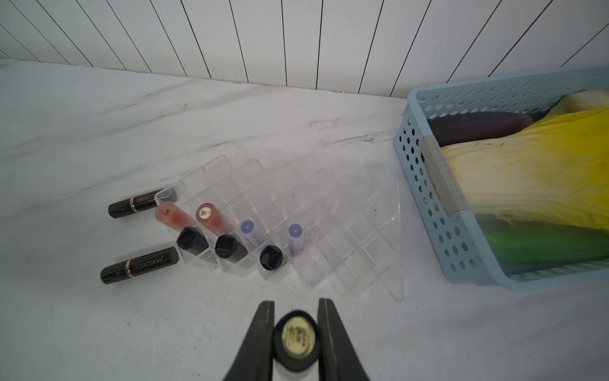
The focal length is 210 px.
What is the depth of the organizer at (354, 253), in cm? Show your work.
Real size ≈ 15.8 cm
Edges: (272, 280), (293, 160)
Apparent size = √((293 − 272)² + (280 − 160)²) = 122 px
Depth = focal length × real size / apparent size = 210 × 15.8 / 122 = 27.2 cm
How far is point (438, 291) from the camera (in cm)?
24.2
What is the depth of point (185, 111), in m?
0.375
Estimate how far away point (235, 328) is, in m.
0.234
